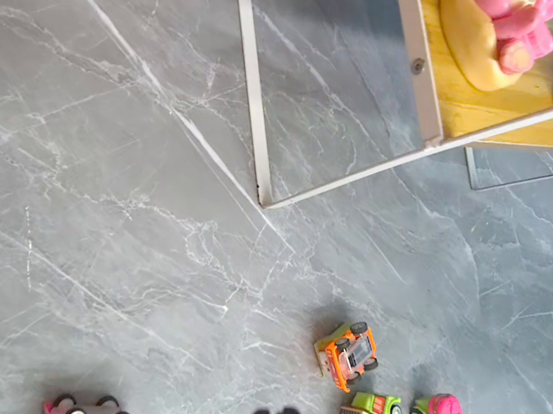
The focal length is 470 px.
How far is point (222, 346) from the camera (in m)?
0.313
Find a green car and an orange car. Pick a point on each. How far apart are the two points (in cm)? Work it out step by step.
Green car: at (437, 412), depth ≈ 38.0 cm
Orange car: at (347, 351), depth ≈ 33.6 cm
Offset across the image ≈ 10.0 cm
Depth offset = 38.0 − 33.6 = 4.4 cm
Straight-line distance = √(offset across the image² + depth offset²) = √(10.0² + 4.4²) = 10.9 cm
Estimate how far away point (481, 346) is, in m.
0.475
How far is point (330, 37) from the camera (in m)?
0.433
